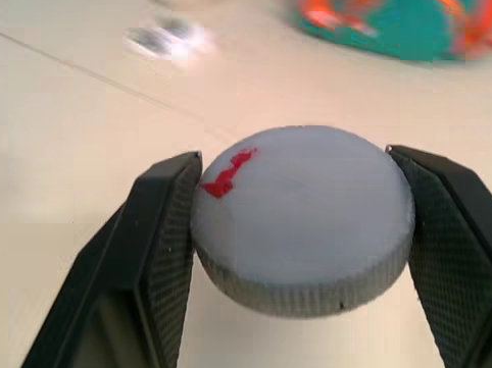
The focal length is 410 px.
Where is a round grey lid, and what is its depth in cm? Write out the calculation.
Location: (302, 212)
Edges: (191, 221), (412, 221)
Span in pixels = 412 − 191 = 221 px
Physical span ≈ 4.4 cm
Depth = focal length × physical span / span in pixels = 410 × 4.4 / 221 = 8.2 cm
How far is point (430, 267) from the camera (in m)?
0.076
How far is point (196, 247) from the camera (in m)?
0.080
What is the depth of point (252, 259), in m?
0.072
